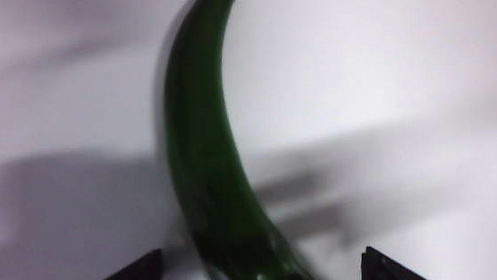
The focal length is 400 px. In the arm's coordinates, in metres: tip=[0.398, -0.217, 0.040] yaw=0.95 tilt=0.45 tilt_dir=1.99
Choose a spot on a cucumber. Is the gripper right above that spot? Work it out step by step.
Cucumber: pixel (237, 233)
Going straight down, the gripper lands at: (262, 262)
Offset right in the image ≈ -0.010 m
Offset up in the image ≈ 0.011 m
Image right, in the arm's axes = (cos(yaw), sin(yaw)) = (cos(0.95), sin(0.95)) = (0.582, 0.813)
Image up, in the arm's axes = (-sin(yaw), cos(yaw)) = (-0.813, 0.582)
Move = offset right * image right + offset up * image up = -0.010 * (0.582, 0.813) + 0.011 * (-0.813, 0.582) = (-0.015, -0.002) m
Target = tip + move = (0.398, -0.217) + (-0.015, -0.002) = (0.383, -0.219) m
Length of the move = sqrt((-0.015)^2 + (-0.002)^2) = 0.015 m
Lined up (within 0.02 m)? 0.015 < 0.02, so yes
